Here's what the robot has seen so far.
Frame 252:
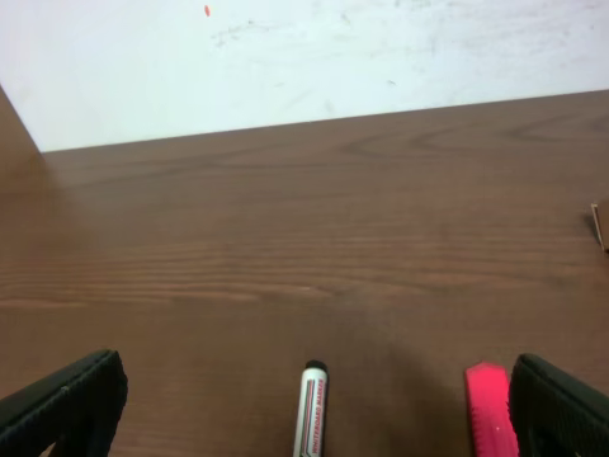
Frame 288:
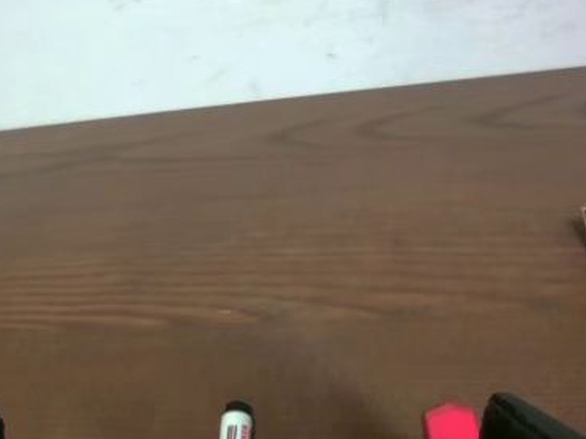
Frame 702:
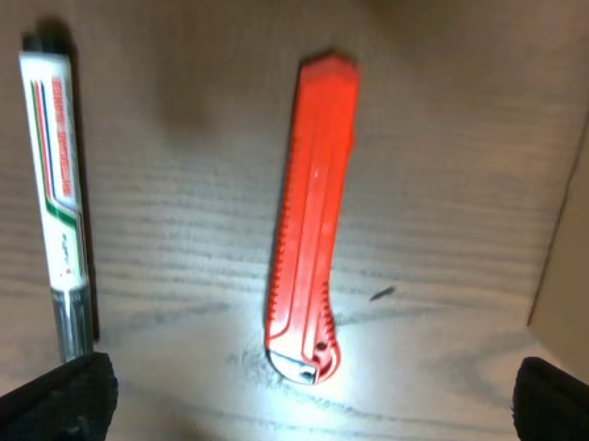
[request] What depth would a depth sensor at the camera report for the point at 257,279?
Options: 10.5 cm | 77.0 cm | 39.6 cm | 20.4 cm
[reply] 20.4 cm
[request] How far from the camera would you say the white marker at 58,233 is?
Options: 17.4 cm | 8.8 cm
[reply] 17.4 cm
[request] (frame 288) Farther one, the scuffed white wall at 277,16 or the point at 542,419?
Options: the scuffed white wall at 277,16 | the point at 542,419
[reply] the scuffed white wall at 277,16
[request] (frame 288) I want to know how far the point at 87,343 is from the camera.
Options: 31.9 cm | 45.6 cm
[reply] 31.9 cm
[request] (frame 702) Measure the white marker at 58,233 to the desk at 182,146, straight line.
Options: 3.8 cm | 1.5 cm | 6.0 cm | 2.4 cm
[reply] 6.0 cm
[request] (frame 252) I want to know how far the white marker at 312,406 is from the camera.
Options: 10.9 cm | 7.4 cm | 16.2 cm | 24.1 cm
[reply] 24.1 cm
